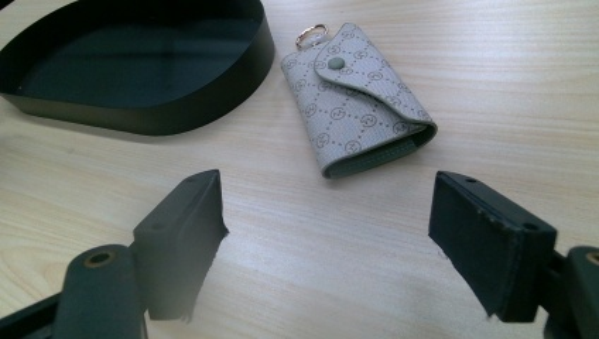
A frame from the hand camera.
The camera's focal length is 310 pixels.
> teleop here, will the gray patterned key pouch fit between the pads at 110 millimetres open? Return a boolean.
true
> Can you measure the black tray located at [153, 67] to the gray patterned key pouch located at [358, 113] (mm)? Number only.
211
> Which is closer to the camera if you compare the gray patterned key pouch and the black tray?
gray patterned key pouch
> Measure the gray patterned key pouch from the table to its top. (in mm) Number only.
29
